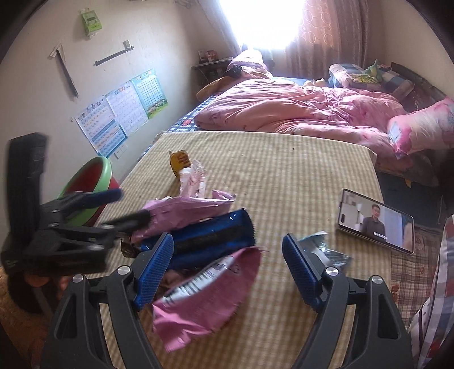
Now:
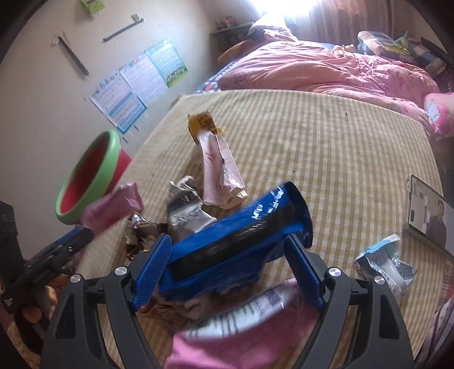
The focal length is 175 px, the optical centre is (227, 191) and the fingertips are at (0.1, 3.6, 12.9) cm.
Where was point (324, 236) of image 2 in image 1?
[265, 236]
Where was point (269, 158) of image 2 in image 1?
[228, 185]
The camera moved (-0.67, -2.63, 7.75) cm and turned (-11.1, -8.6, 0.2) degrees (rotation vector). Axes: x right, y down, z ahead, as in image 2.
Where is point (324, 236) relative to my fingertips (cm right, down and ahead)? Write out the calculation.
Same point in image 1: (265, 236)
Lens distortion: too large to triangulate
Depth by eye: about 14.7 cm
Right of the camera: about 9.4 cm
Down from the camera: about 4.3 cm
From the fingertips = (right, down, depth) - fingertips = (9.4, 4.3, 14.7) - (0.1, 3.6, 12.9) = (9.3, 0.7, 1.8) cm
Would the fingertips close on that exact spot? no
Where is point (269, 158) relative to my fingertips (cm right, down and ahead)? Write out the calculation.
Same point in image 1: (228, 185)
Lens distortion: too large to triangulate
Depth by eye: about 21.1 cm
Right of the camera: about 5.3 cm
Down from the camera: about -4.1 cm
From the fingertips = (right, down, depth) - fingertips = (5.3, -4.1, 21.1) - (0.1, 3.6, 12.9) = (5.2, -7.7, 8.2) cm
Would the fingertips close on that exact spot? no
